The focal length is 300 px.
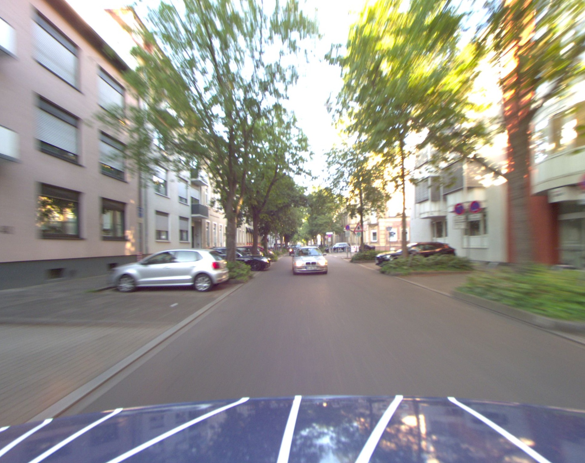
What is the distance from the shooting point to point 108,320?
656 cm

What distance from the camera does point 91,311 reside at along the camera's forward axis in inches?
289

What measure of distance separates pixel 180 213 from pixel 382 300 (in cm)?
1822

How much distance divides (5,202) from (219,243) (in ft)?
79.4

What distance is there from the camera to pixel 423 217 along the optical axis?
913 inches

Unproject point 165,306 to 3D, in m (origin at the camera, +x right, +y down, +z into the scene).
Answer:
(-3.39, 2.03, 7.99)

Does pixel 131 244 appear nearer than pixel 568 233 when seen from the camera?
No

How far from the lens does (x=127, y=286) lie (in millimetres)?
9646

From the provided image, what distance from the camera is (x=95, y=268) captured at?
43.4 feet

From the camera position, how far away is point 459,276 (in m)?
12.9

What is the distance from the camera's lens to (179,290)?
1087 centimetres

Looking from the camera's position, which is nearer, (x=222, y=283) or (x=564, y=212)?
(x=222, y=283)

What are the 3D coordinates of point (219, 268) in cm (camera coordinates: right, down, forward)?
(-245, 127, 1008)

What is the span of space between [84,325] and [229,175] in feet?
26.1

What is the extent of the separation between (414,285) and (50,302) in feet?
38.8

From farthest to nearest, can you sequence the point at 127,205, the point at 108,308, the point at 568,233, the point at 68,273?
the point at 127,205
the point at 568,233
the point at 68,273
the point at 108,308

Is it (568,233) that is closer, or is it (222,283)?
(222,283)

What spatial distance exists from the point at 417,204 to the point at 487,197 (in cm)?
1042

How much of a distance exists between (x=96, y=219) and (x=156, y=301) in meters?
7.08

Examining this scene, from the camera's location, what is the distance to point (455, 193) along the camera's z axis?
1845 centimetres

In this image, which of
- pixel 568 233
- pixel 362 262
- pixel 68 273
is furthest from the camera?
pixel 362 262

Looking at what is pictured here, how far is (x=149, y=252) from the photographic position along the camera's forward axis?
17796mm

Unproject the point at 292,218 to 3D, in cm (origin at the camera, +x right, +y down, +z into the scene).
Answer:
(12, -162, 3926)
